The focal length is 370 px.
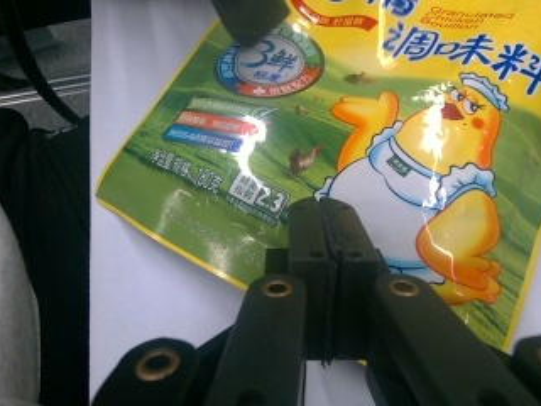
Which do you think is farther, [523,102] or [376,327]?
[523,102]

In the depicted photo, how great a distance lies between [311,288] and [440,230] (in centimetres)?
5.4

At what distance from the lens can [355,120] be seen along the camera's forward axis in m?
0.121

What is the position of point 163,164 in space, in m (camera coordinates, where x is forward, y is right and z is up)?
(0.124, -0.036, 0.013)

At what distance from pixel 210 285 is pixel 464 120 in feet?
0.318

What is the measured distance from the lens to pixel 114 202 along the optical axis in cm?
12.4

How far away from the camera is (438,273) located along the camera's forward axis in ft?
0.323

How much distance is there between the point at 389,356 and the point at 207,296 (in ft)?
0.228

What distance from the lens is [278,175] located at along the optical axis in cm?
11.5

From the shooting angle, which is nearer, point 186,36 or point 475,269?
point 475,269

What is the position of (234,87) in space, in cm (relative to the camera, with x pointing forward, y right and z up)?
(13.8, -1.3, 4.3)

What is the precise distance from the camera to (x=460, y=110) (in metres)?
0.115

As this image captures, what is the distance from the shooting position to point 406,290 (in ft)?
0.213

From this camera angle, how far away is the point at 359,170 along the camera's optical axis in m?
0.114

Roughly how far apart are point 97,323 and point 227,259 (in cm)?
4.9

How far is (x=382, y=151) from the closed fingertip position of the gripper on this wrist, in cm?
3.1

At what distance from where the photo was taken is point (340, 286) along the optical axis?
0.234ft

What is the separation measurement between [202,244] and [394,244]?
0.055 m

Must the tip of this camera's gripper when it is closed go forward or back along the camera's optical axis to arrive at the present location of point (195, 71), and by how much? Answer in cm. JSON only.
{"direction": "forward", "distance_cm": 3.6}

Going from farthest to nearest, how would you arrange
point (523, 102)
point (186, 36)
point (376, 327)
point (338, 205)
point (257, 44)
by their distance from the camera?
point (186, 36) → point (257, 44) → point (523, 102) → point (338, 205) → point (376, 327)

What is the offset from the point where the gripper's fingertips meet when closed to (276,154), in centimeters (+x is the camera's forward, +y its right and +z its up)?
(0.7, -1.2, 2.2)

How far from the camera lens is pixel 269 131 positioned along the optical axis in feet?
0.407

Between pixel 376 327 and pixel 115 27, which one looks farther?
pixel 115 27

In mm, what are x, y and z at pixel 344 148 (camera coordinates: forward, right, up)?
(118, 24, 18)

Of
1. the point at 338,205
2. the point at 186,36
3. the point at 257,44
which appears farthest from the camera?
the point at 186,36

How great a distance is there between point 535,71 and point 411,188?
0.059m

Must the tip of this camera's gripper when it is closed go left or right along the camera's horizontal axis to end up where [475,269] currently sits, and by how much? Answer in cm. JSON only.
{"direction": "right", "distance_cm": 4.5}
